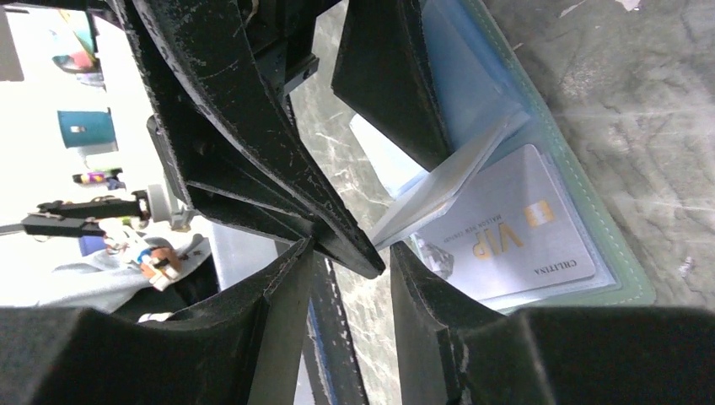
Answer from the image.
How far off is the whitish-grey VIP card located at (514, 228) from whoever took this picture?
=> 16.2 centimeters
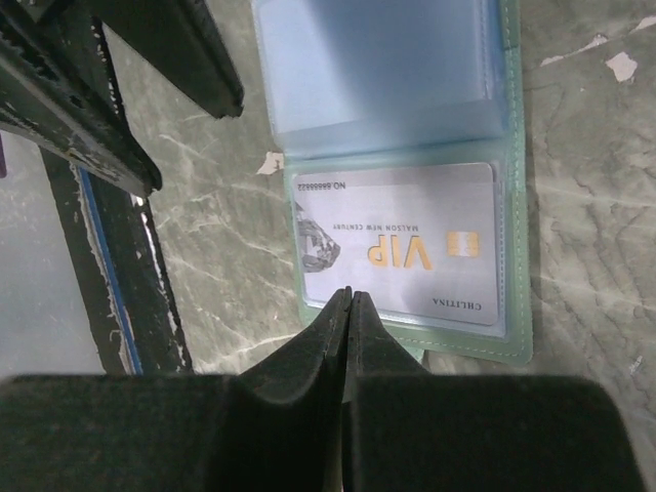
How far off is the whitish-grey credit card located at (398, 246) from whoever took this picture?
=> 16.7 centimeters
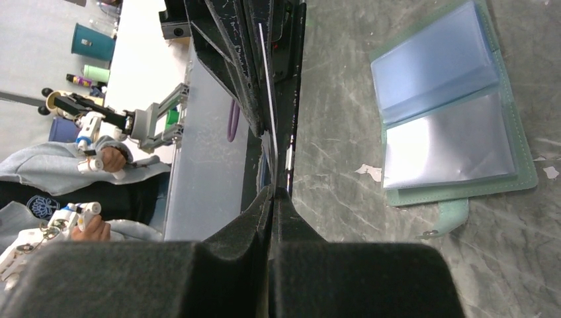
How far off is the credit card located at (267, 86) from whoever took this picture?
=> 14.8 centimeters
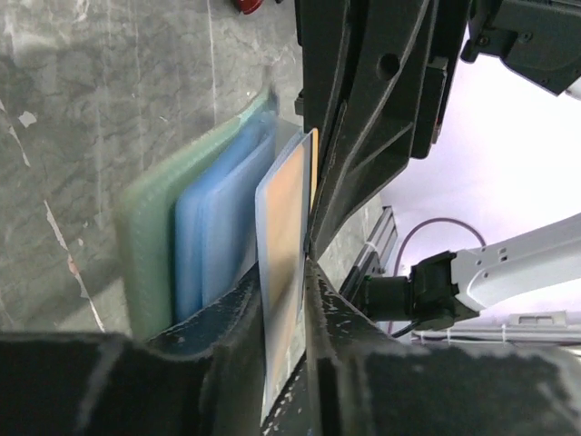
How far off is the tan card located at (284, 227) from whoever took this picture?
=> 12.8 centimeters
